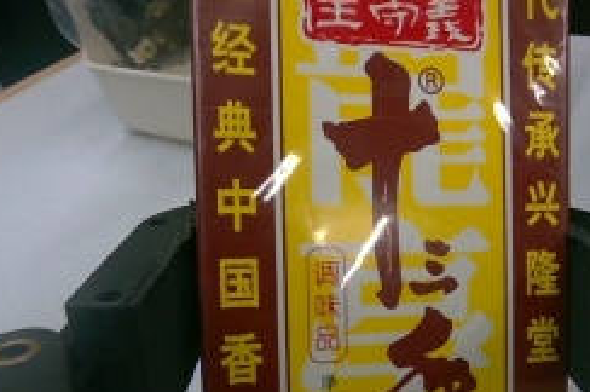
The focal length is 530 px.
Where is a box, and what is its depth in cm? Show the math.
Position in the image: (380, 85)
Opposite edges: (199, 235), (564, 235)
Size in the image = 564 - 199 = 365 px
True size: about 5.6 cm
Depth = focal length * true size / size in the image = 530 * 5.6 / 365 = 8.1 cm
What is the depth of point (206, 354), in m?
0.075
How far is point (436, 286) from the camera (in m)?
0.080
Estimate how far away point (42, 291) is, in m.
0.243
